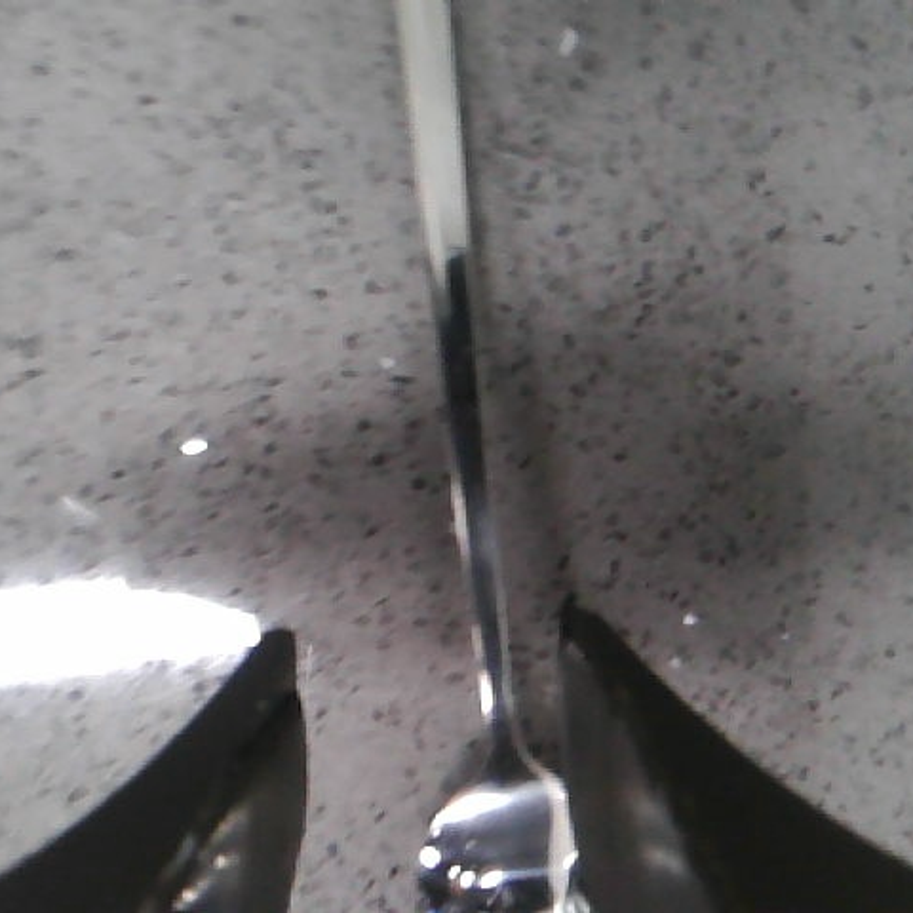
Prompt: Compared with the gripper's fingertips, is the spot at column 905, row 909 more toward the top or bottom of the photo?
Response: Bottom.

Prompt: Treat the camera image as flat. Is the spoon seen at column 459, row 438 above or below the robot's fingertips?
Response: Above.

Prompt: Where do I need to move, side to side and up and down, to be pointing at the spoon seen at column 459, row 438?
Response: 0.5 centimeters right, 1.0 centimeters up.

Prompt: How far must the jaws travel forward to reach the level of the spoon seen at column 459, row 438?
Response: 6.2 centimeters.

